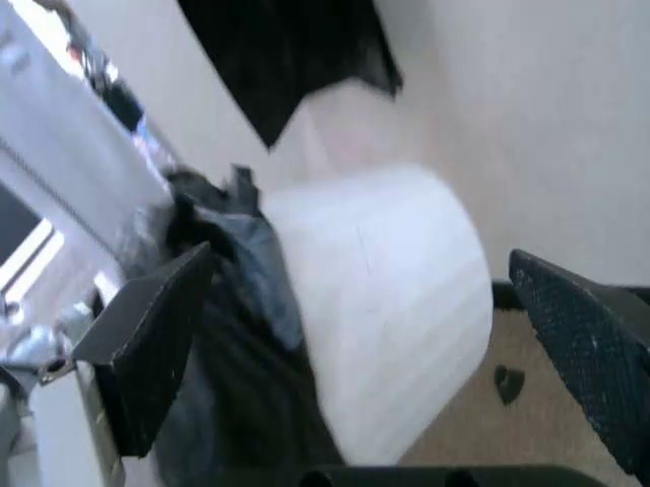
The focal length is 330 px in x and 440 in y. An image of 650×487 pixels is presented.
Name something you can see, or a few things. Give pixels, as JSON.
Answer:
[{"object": "trash bin", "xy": [391, 305]}]

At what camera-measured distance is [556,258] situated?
482mm

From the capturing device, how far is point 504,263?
542 mm
